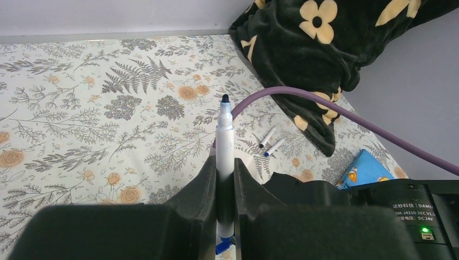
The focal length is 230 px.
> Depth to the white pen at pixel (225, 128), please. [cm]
Roughly 10.7 cm.
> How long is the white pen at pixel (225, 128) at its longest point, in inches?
It's about 3.0 in long.
